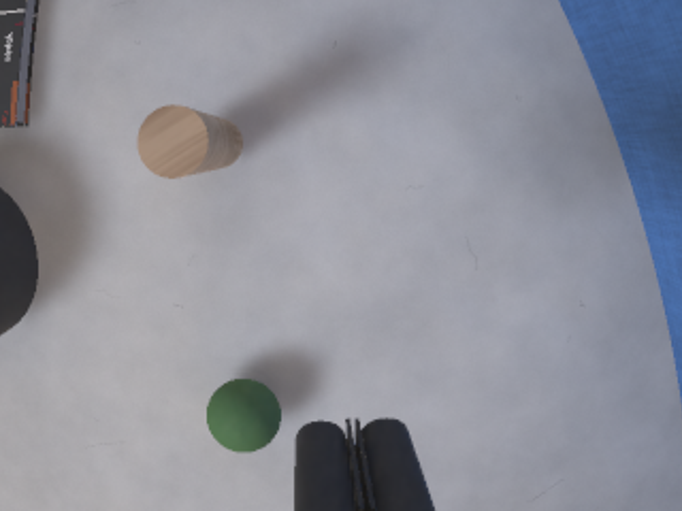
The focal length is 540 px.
real distance the ball at (244, 416) to the cylinder at (186, 141) = 5.2 in
the cylinder at (186, 141) compared to the ball at (244, 416), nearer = the cylinder
camera range to the spot at pixel (77, 220) = 9.8 in
